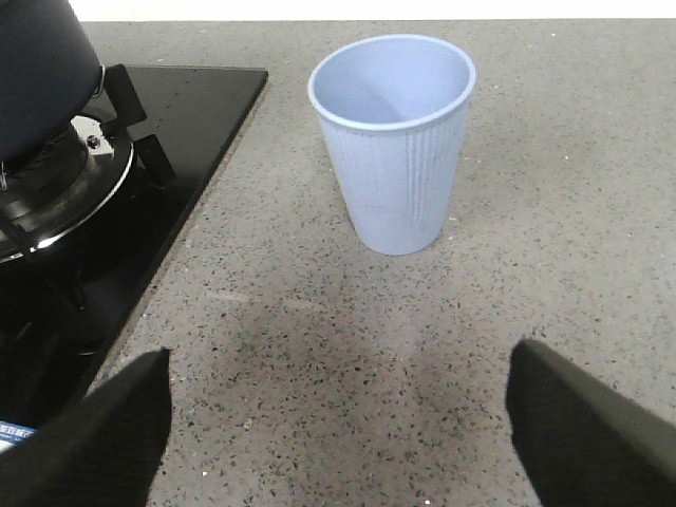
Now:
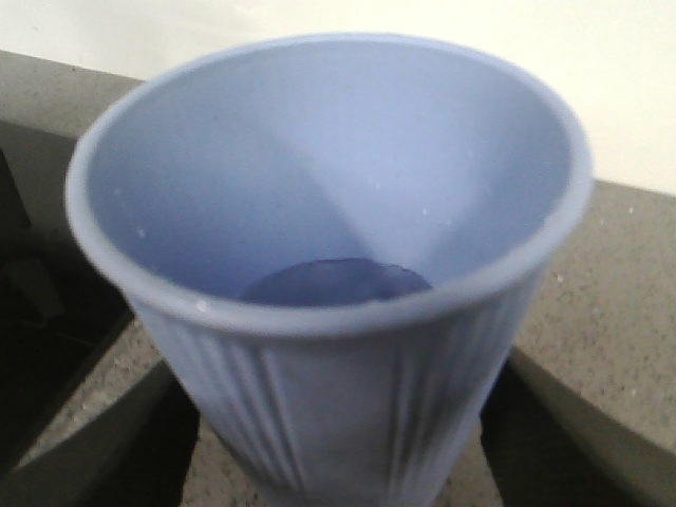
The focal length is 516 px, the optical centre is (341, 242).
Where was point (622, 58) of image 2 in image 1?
out of view
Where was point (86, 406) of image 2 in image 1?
[211, 201]
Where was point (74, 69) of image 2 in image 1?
[129, 20]
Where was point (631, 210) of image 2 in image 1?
[556, 32]
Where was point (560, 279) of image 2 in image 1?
[499, 86]
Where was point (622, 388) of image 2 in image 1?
[534, 138]
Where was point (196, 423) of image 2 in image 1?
on the gripper
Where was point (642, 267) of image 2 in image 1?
[560, 68]
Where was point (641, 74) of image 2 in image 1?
out of view
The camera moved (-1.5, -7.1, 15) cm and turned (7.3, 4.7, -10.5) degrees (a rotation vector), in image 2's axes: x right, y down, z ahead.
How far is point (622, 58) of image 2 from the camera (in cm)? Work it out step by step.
Same point in image 1: out of view, so can't triangulate
Depth ≈ 32.2 cm
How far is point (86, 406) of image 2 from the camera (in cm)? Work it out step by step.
Same point in image 1: (211, 201)
Lens distortion: small
Corrected for the turn = (211, 201) rotated by (-7.3, -4.7, 10.5) degrees = (170, 239)
Shift in y = 239 − 406 = -167 px
Pixels from centre = 239 − 242 = -3 px
Depth = (focal length × move down − pixels from centre × move ahead) / shift = (516 × (-7.1) − (-3) × 15) / (-167) = (-3663.6 − (-45)) / (-167) = -3618.6 / (-167) = 21.7 cm
